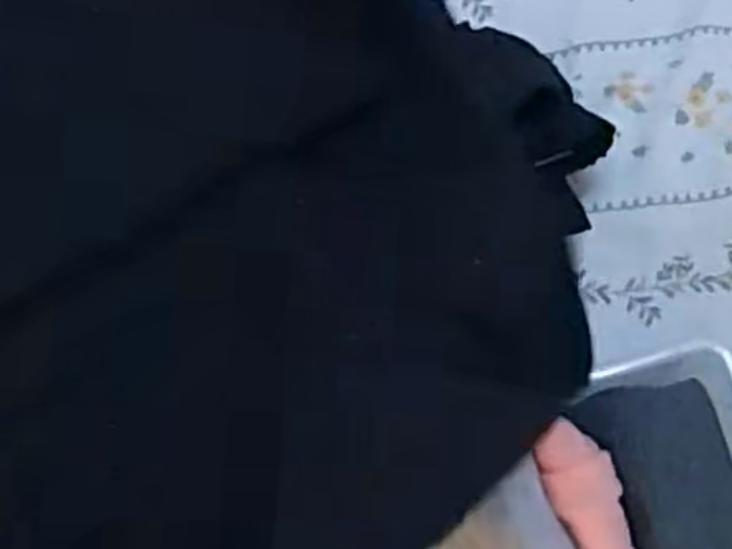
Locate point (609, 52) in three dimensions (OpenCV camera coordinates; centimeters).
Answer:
(14.2, -12.9, 56.9)

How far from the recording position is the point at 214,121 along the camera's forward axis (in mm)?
315

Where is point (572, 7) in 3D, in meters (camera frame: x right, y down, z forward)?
(0.123, -0.158, 0.582)

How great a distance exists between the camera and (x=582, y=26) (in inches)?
22.73

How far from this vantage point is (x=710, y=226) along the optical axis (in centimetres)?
53.4

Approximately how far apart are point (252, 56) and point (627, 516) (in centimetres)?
23.2

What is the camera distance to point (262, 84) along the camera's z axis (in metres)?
0.313

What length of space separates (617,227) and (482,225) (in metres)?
0.247

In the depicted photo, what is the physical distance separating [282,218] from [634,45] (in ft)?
1.088

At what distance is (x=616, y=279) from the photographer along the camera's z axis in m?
0.537

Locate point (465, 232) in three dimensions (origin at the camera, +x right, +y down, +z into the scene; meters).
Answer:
(0.032, -0.014, 0.316)

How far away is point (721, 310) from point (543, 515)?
0.639ft

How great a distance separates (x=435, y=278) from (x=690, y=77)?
313 mm

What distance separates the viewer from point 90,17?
1.012 feet

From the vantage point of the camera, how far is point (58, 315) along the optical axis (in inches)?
12.00

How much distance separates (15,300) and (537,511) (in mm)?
209

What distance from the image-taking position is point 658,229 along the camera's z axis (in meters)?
0.539

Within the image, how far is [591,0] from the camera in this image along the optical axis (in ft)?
1.907
